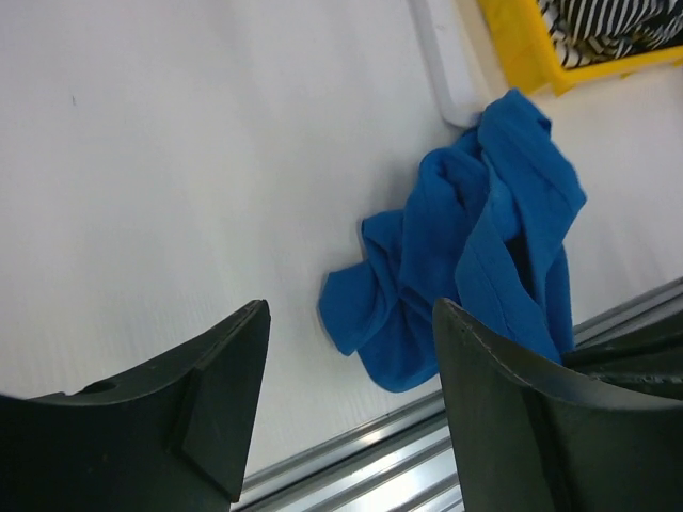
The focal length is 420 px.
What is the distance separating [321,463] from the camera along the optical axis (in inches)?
11.98

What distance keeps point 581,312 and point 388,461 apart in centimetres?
25.8

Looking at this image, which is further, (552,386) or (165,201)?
(165,201)

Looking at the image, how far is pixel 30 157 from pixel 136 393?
0.264m

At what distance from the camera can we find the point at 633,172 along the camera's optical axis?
0.500 metres

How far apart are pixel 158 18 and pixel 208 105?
0.072 meters

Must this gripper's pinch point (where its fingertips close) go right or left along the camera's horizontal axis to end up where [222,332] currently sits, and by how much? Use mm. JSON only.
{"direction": "left", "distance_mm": 34}

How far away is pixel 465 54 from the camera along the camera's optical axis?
41.8cm

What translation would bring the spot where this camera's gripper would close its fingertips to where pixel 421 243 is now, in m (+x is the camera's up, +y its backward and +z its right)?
(0.029, -0.154, 0.053)

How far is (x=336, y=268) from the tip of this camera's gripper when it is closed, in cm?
18.1

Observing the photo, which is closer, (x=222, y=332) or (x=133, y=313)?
(x=222, y=332)

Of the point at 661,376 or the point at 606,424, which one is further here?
the point at 661,376

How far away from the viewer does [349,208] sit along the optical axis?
34.1cm

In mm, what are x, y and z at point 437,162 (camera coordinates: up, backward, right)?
(74, -326, 71)

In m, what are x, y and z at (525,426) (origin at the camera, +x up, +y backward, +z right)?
(-0.029, -0.070, 0.030)

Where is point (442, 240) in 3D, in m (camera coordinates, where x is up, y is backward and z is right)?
(0.012, -0.302, 0.069)

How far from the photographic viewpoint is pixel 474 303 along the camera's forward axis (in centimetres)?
24.3

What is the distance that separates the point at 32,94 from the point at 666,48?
0.606m

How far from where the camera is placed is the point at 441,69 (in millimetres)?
384

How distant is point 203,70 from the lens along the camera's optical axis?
31.0 centimetres

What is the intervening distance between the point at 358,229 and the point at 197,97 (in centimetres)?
15.7

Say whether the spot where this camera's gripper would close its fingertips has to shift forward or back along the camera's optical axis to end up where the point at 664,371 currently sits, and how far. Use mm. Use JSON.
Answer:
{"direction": "forward", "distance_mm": 20}

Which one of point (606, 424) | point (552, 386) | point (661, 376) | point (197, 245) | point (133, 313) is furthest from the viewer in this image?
point (197, 245)

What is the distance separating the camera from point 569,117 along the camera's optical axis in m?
0.467

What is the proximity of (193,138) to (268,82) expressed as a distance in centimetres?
7.7

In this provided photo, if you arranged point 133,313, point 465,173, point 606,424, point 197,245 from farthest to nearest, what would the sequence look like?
point 465,173
point 197,245
point 133,313
point 606,424

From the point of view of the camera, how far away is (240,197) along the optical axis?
1.010 ft
